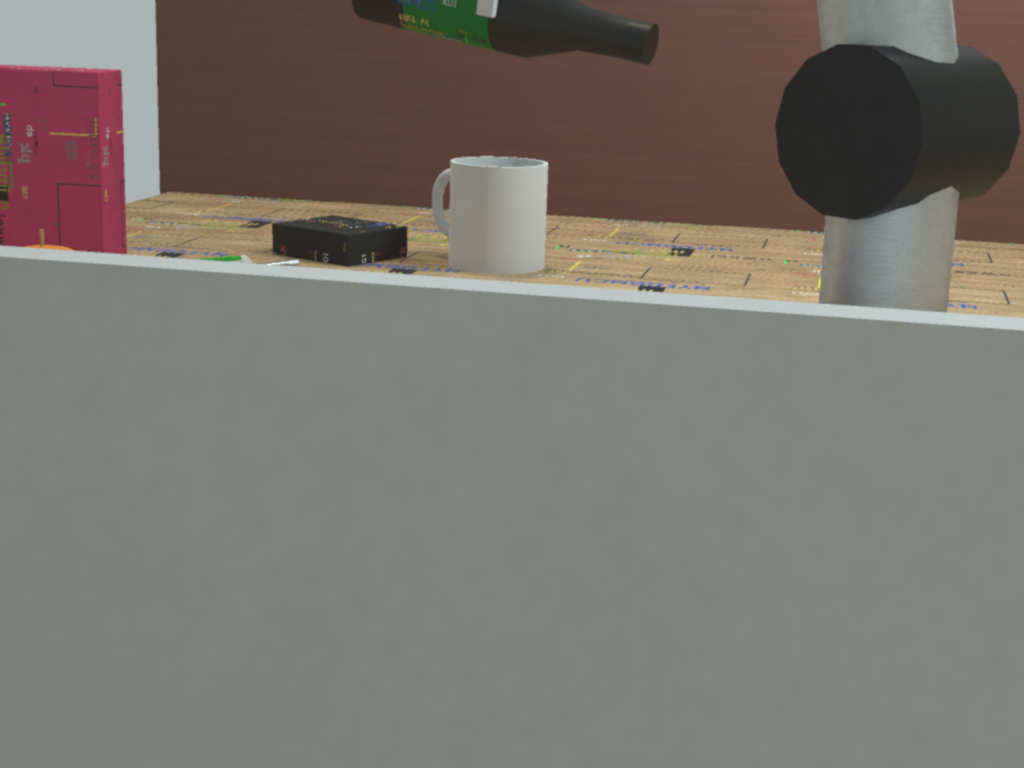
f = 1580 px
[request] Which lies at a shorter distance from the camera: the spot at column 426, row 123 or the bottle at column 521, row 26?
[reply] the bottle at column 521, row 26
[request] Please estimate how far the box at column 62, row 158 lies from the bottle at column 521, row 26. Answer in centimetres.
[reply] 34 centimetres
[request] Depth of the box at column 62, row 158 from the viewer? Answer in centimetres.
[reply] 106 centimetres
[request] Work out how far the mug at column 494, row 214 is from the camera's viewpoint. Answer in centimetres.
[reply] 134 centimetres
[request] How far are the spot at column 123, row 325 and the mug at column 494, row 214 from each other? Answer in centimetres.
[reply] 83 centimetres
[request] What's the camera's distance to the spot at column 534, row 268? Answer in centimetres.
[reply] 137 centimetres
